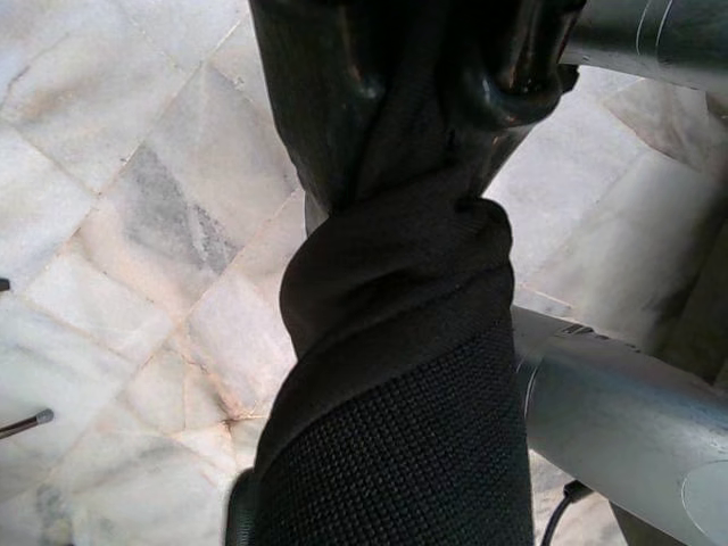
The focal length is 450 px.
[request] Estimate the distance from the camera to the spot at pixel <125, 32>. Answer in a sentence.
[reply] The spot at pixel <125, 32> appears at a camera distance of 0.709m.
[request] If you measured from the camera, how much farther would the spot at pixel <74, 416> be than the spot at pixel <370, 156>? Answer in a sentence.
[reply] Relative to the camera, the spot at pixel <74, 416> is deeper than the spot at pixel <370, 156> by 0.896m.
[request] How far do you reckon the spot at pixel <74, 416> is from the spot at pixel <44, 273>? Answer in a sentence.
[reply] The direct distance between the spot at pixel <74, 416> and the spot at pixel <44, 273> works out to 0.326m.
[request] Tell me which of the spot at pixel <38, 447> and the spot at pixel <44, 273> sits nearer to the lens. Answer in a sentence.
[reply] In the comparison between the spot at pixel <38, 447> and the spot at pixel <44, 273>, the closer to the camera is the spot at pixel <44, 273>.
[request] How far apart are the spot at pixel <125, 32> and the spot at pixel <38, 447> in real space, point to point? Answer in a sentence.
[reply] The estimated distance from the spot at pixel <38, 447> to the spot at pixel <125, 32> is 0.866m.
